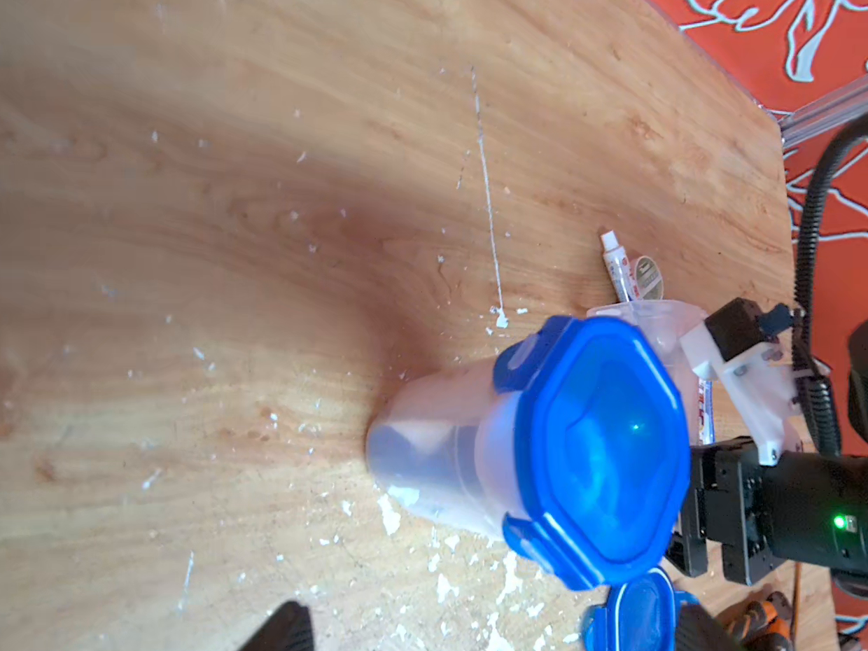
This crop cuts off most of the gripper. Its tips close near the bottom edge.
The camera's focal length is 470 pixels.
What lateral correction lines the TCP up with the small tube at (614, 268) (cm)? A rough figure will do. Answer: right 9 centimetres
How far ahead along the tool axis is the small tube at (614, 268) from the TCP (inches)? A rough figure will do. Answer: 12 inches
